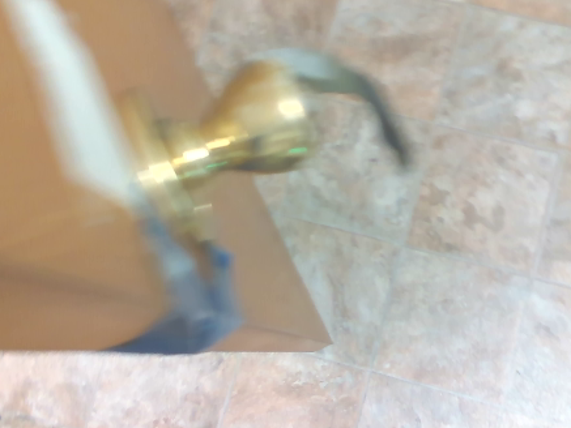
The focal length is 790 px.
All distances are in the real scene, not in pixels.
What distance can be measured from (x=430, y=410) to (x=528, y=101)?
18.76 inches

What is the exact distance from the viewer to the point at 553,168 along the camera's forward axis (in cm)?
116.3

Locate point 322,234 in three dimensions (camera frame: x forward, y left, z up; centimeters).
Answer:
(117.1, -5.4, -3.0)

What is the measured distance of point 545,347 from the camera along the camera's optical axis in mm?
1123

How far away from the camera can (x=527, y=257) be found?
3.758 feet

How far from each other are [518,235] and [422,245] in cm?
13.7

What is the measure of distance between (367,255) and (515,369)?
0.26 m

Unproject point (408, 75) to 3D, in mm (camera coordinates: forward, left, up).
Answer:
(1203, -186, 212)

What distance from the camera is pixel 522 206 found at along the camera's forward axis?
1.16 meters

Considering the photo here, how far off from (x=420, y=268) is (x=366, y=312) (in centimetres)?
10.1

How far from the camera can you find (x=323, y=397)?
3.721 ft

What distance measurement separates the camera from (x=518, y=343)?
112.7cm

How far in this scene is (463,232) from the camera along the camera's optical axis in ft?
3.80

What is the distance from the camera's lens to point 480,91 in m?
1.19

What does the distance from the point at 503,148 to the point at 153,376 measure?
0.61 meters

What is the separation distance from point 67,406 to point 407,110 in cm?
66.5

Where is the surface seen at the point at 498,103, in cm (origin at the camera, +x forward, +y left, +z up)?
(118.5, -31.8, 16.5)

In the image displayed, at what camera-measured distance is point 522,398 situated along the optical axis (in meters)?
1.11
